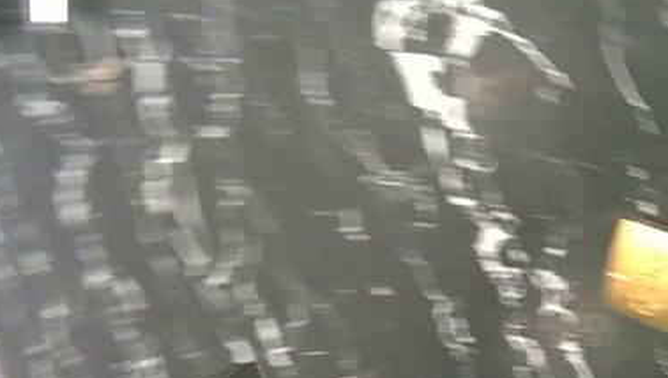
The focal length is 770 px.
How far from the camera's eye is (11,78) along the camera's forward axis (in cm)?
58.9

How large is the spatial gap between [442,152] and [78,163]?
30.6 cm

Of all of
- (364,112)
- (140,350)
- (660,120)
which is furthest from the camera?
(140,350)

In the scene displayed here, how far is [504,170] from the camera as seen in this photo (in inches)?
12.18

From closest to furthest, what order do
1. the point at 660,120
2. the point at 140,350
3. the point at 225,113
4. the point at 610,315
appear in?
the point at 660,120
the point at 610,315
the point at 225,113
the point at 140,350

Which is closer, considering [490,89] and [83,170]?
[490,89]

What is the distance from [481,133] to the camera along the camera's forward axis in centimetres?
31.4

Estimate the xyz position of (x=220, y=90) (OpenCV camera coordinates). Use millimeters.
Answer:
(-57, -50, 430)

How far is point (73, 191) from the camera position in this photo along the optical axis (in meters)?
0.56

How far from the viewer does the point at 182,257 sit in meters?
0.49

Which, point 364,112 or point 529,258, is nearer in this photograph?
point 529,258

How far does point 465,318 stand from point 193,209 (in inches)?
7.71

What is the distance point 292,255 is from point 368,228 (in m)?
0.06

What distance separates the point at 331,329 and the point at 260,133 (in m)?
0.11

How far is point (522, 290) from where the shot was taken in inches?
12.30

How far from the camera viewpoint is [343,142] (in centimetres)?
37.2

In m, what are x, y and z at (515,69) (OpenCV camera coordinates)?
(0.071, -0.047, 0.298)

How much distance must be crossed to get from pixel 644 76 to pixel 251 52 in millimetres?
208

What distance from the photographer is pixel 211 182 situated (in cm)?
45.1

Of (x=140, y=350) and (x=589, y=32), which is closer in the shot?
(x=589, y=32)

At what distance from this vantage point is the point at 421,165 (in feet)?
1.11

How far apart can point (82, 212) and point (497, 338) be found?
33.7cm

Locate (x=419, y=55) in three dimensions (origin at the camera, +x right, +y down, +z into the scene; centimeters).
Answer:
(3.7, -5.6, 33.0)
